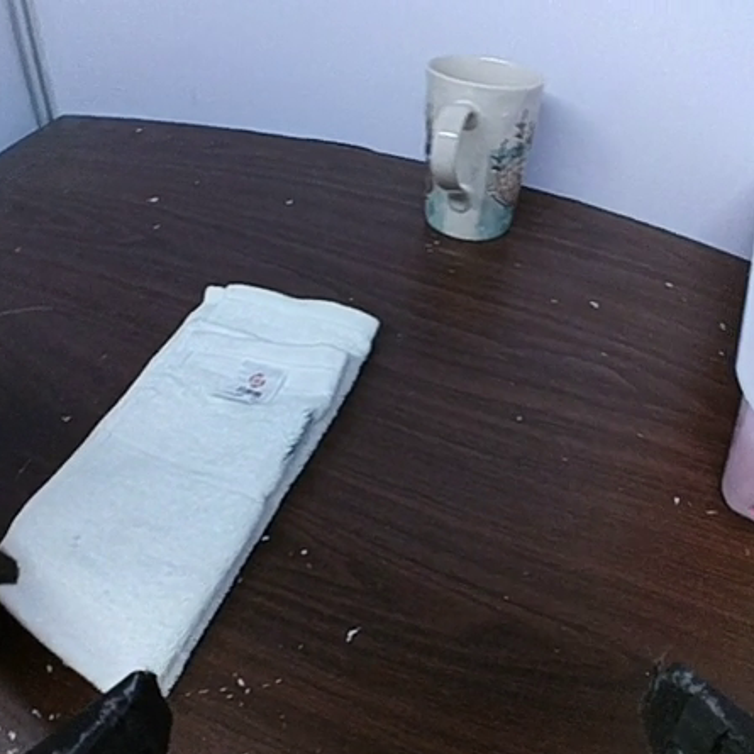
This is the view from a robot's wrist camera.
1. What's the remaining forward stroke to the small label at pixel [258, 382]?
24.0 cm.
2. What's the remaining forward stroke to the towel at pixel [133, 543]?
14.3 cm.
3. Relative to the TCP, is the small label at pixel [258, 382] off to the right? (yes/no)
No.
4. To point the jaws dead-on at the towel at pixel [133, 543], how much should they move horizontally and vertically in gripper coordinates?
Left: 13.2 cm; down: 7.8 cm.
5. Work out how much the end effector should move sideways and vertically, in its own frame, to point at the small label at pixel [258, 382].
Left: 8.4 cm; down: 3.2 cm.
